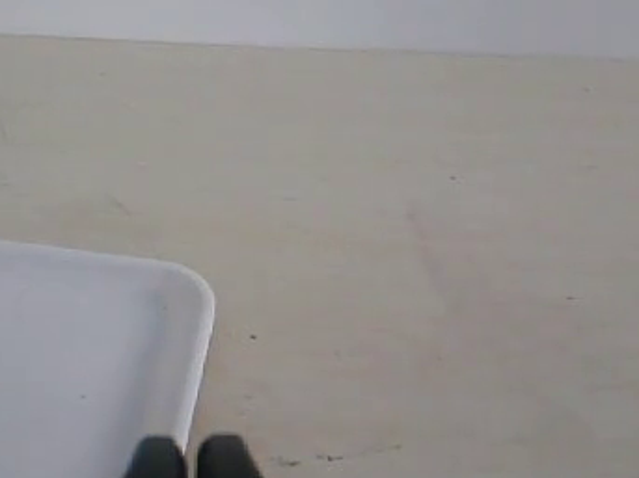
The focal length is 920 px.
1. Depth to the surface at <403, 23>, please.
Maybe 66.6 cm.
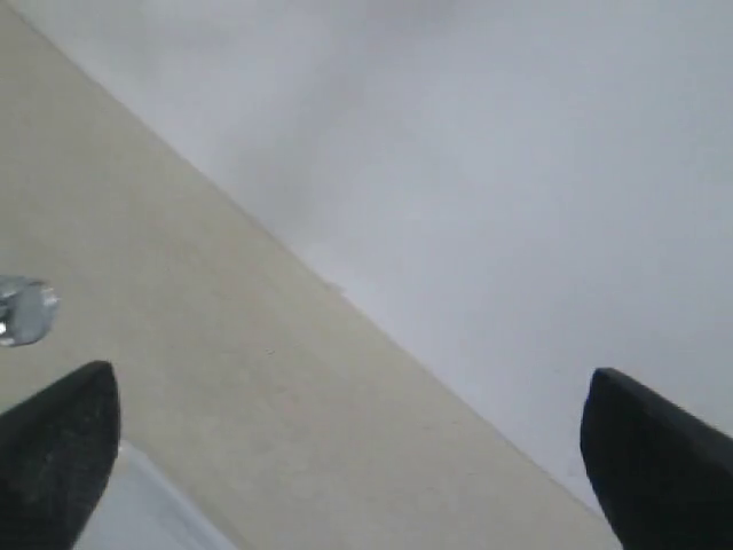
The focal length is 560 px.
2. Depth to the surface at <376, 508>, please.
Maybe 45.4 cm.
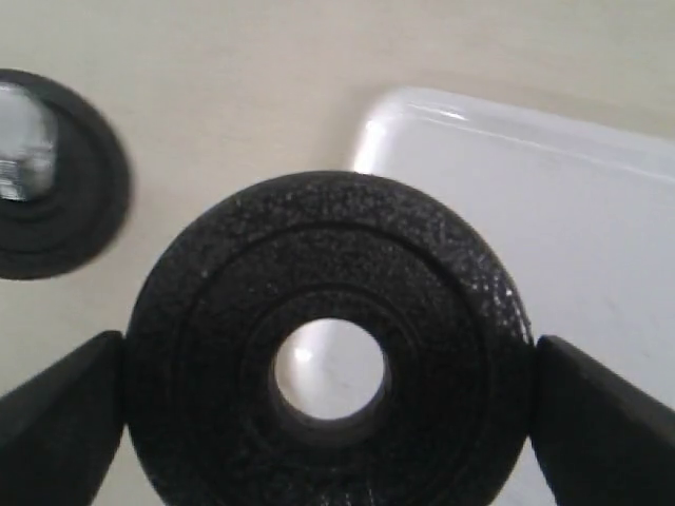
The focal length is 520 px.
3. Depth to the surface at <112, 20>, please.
Maybe 45.6 cm.
